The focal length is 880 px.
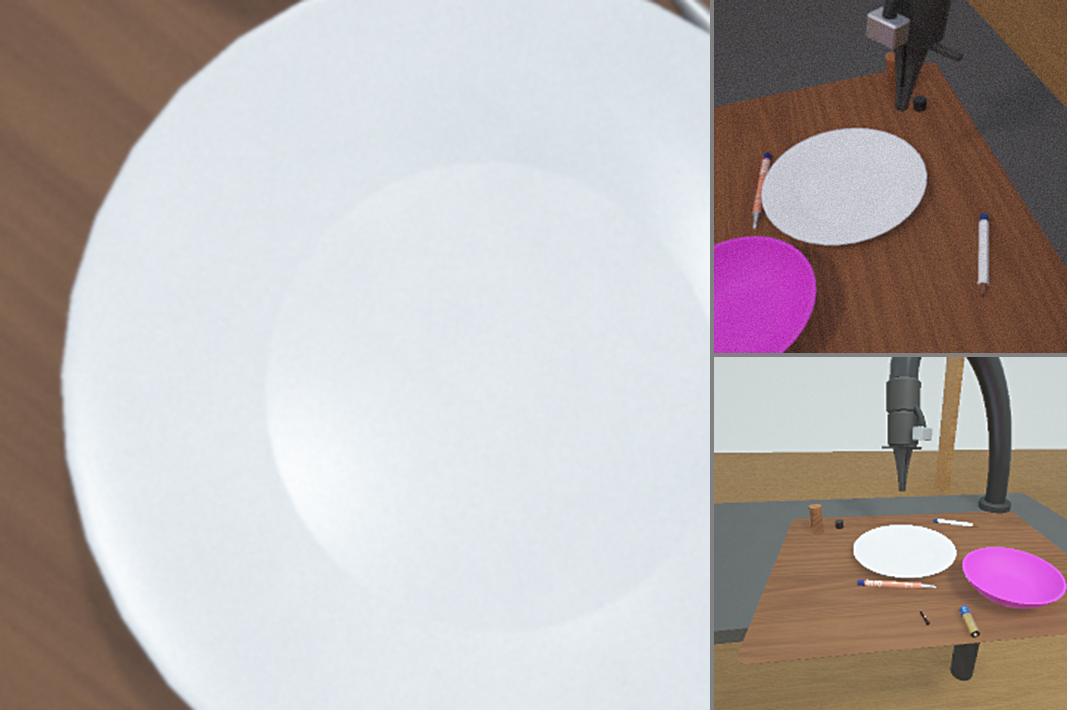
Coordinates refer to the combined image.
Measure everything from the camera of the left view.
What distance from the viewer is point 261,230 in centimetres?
21.2

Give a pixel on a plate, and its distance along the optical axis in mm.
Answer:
(492,399), 217 mm

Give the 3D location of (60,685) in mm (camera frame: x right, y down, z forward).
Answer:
(-67, 75, 195)

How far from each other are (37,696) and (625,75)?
0.206m

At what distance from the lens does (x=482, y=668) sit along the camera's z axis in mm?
202

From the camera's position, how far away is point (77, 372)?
19.1cm

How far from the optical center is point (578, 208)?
22.9cm

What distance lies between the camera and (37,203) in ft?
0.701

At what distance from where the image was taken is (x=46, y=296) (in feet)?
0.689

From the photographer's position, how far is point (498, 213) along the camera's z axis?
0.742ft

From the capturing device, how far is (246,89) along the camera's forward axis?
21.0 cm

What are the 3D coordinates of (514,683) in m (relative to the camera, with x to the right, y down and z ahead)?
(0.037, 0.077, 0.202)
